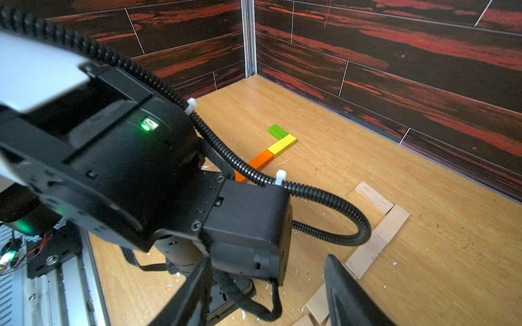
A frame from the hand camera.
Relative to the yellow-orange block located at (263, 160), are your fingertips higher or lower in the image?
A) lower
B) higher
A
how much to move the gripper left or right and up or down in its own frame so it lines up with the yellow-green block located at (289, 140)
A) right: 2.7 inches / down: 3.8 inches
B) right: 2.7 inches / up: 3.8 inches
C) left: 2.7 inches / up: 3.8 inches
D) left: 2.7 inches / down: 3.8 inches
A
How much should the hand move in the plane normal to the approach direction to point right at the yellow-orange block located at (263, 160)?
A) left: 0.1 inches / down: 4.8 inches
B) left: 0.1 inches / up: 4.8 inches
A
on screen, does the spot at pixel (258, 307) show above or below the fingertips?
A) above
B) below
B
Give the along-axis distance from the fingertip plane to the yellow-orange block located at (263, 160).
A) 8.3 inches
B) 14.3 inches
B
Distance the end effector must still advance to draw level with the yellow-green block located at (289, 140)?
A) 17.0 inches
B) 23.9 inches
A
